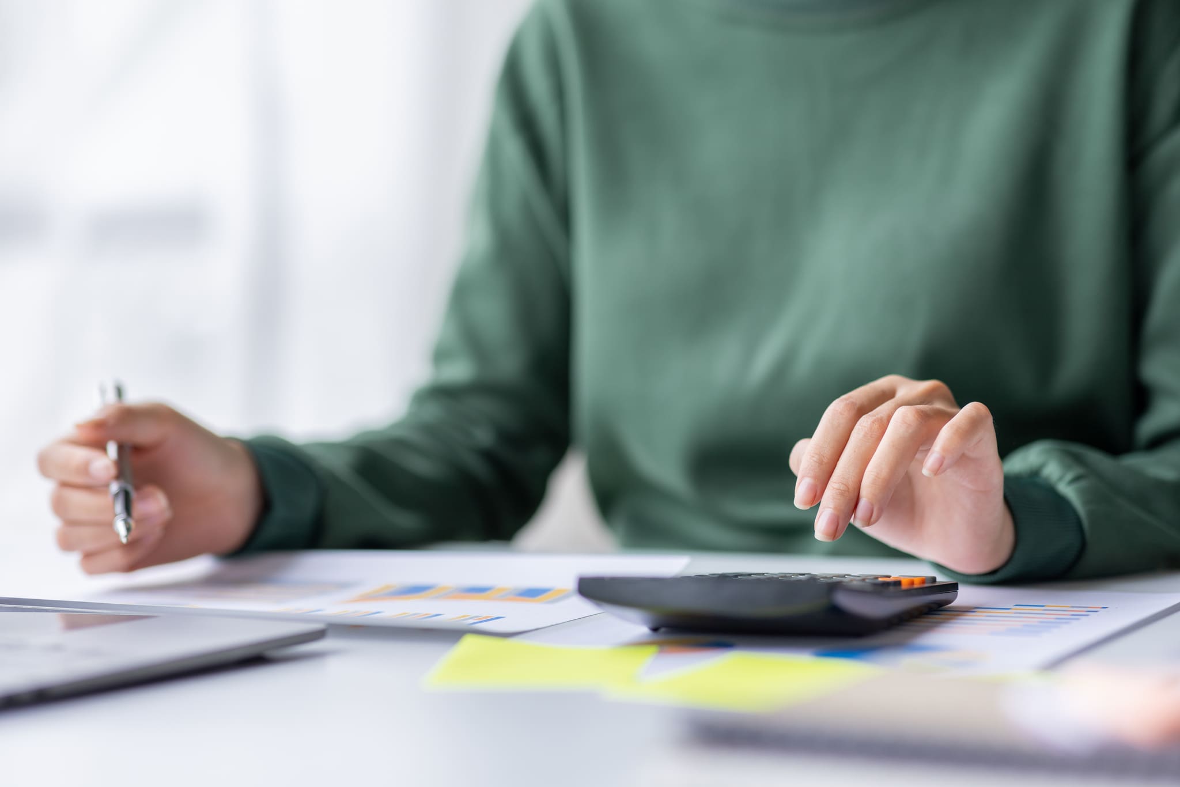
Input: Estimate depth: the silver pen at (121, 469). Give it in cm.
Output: Around 91.1 cm.
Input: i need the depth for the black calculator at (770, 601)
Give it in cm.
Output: Depth: 63.2 cm.
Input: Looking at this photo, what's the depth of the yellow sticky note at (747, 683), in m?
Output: Roughly 0.575 m from the viewpoint.
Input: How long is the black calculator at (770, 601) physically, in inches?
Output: Approximately 5.8 in.
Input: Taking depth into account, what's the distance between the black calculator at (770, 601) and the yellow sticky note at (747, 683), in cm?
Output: My estimate is 6.2 cm.
